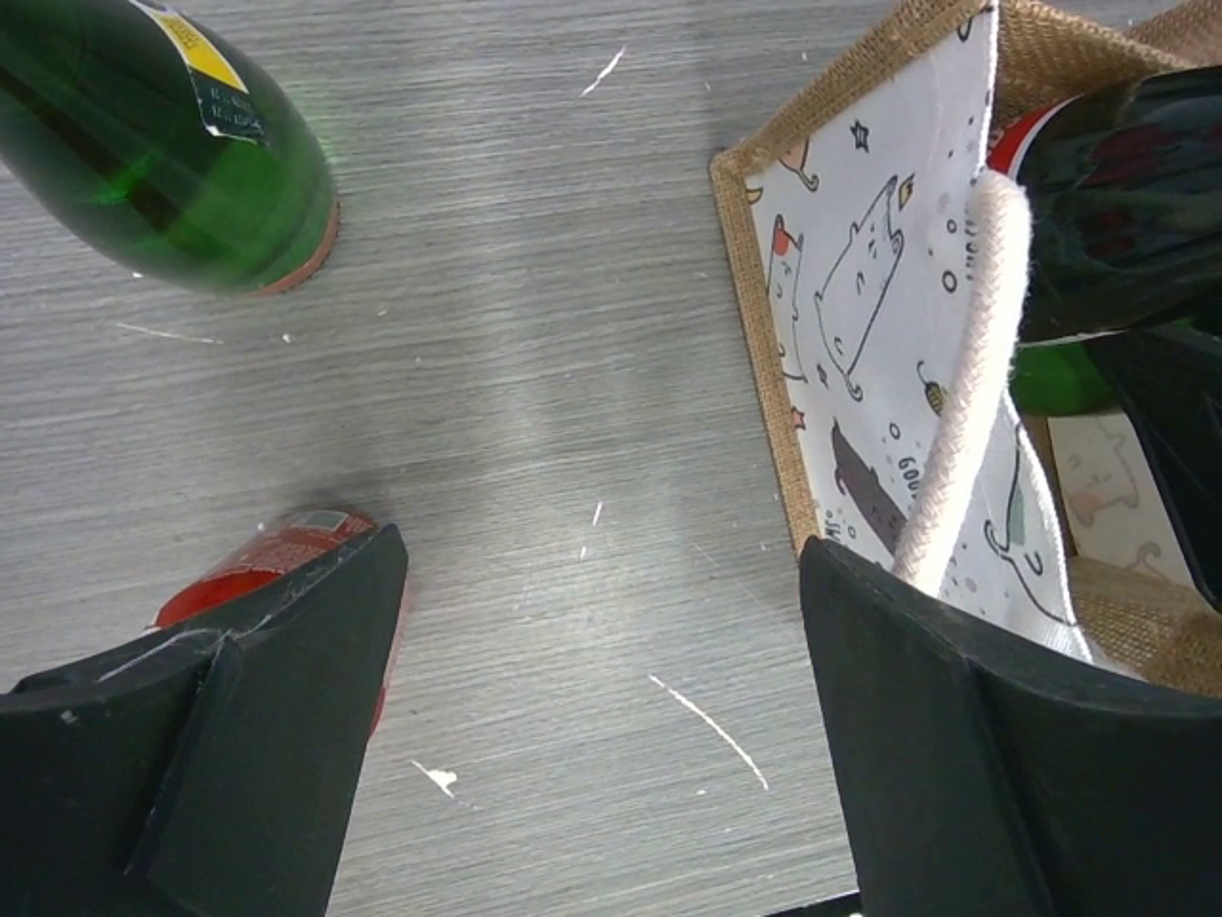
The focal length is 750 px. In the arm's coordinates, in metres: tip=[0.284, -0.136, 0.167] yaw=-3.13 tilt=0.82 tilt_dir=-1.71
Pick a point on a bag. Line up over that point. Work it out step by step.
Bag: pixel (1045, 56)
Where the gripper would land: (542, 473)
Offset right in the image ≈ 0.102 m
Offset up in the image ≈ 0.109 m
Image right, in the arm's axes = (cos(yaw), sin(yaw)) = (cos(-3.13), sin(-3.13)) = (-1.000, -0.012)
Image up, in the arm's axes = (-sin(yaw), cos(yaw)) = (0.012, -1.000)
Move = offset right × image right + offset up × image up = 0.102 × (-1.000, -0.012) + 0.109 × (0.012, -1.000) = (-0.101, -0.110) m
Target = tip + move = (0.284, -0.136) + (-0.101, -0.110) = (0.183, -0.246) m
Distance to move = √((-0.101)² + (-0.110)²) = 0.149 m
Already lined up (within 0.02 m)? 0.149 ≥ 0.02, so no
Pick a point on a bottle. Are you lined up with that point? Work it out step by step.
Bottle: pixel (155, 142)
Where the gripper would land: (542, 473)
Offset right in the image ≈ -0.090 m
Offset up in the image ≈ 0.082 m
Image right, in the arm's axes = (cos(yaw), sin(yaw)) = (cos(-3.13), sin(-3.13)) = (-1.000, -0.012)
Image up, in the arm's axes = (-sin(yaw), cos(yaw)) = (0.012, -1.000)
Move = offset right × image right + offset up × image up = -0.090 × (-1.000, -0.012) + 0.082 × (0.012, -1.000) = (0.091, -0.081) m
Target = tip + move = (0.284, -0.136) + (0.091, -0.081) = (0.375, -0.217) m
Distance to move = √(0.091² + (-0.081)²) = 0.122 m
Lined up (within 0.02 m)? 0.122 ≥ 0.02, so no
